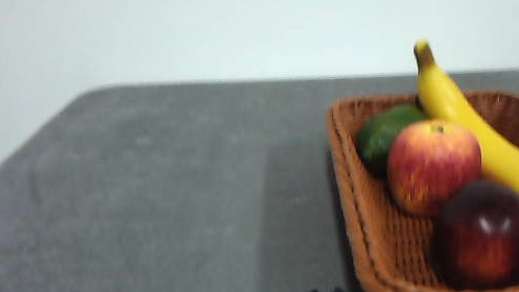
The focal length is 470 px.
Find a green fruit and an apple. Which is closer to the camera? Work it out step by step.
Green fruit: pixel (376, 136), depth ≈ 39.9 cm
Apple: pixel (434, 157), depth ≈ 32.9 cm
Comparison: 32.9 < 39.9
Answer: apple
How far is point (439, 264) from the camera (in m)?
0.310
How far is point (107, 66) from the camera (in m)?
0.678
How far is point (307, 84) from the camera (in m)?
0.692
